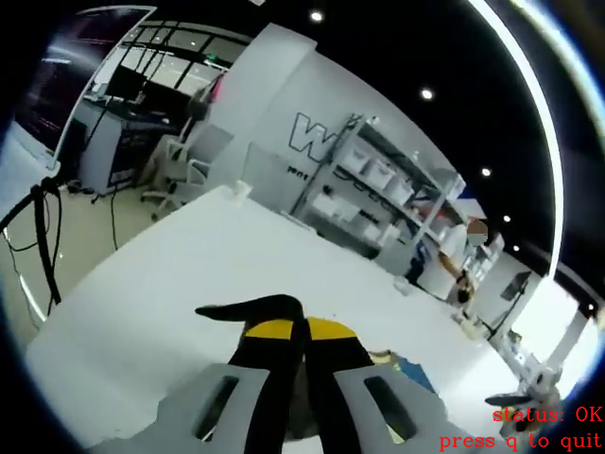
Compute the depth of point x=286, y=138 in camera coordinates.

8 ft

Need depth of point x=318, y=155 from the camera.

8 ft

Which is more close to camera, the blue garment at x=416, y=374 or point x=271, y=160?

the blue garment at x=416, y=374

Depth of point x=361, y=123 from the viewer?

6 ft

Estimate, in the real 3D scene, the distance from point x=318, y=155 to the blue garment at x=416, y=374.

8 ft

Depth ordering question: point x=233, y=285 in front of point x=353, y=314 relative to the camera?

yes

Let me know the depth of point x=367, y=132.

7 ft

